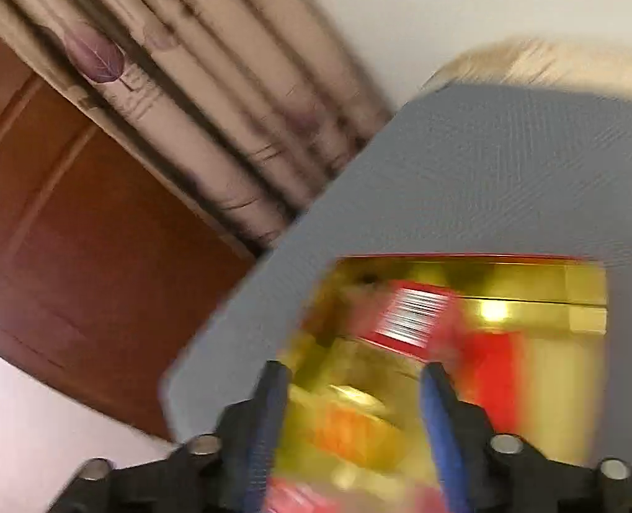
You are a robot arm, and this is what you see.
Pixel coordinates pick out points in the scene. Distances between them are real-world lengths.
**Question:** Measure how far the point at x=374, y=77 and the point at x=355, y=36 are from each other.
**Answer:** 10.6 centimetres

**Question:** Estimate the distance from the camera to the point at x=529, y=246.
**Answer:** 27.1 centimetres

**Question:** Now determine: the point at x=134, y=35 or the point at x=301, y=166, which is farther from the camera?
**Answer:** The point at x=301, y=166

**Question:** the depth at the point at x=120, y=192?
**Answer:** 73.7 centimetres

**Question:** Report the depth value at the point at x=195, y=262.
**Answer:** 87.5 centimetres

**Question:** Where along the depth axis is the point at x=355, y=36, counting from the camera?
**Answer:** 65.3 centimetres

